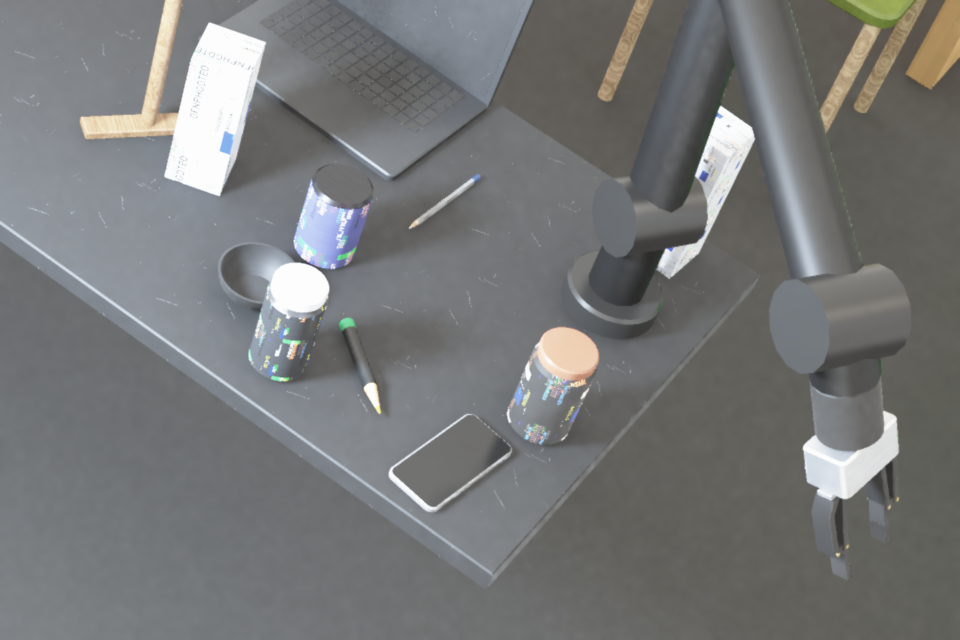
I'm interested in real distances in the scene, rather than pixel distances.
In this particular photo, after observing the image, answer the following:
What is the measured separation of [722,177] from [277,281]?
0.591m

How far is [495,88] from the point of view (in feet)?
9.105

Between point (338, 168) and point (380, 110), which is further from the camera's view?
point (380, 110)

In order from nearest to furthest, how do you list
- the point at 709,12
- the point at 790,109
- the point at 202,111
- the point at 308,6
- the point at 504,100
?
1. the point at 790,109
2. the point at 709,12
3. the point at 202,111
4. the point at 308,6
5. the point at 504,100

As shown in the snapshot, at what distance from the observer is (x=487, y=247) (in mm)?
2629

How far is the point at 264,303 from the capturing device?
2332 mm

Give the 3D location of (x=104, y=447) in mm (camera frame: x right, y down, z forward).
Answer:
(-541, 184, 3061)

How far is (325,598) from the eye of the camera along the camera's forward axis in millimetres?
2987

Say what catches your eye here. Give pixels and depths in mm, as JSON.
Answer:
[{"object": "phone", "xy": [450, 462], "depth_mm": 2367}, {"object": "marker", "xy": [360, 360], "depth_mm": 2423}]

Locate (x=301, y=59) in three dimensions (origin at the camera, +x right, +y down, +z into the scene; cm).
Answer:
(-23.1, -33.8, 275.5)

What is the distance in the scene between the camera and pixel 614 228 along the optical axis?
2484 millimetres

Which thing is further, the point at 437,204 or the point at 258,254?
the point at 437,204

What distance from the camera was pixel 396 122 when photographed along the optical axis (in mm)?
2722

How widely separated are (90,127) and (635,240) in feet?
2.212

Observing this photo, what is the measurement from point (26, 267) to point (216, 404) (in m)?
0.374

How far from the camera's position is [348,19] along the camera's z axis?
283.4 centimetres

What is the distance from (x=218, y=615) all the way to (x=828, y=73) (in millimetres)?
1837

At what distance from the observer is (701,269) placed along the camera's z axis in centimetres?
270.8
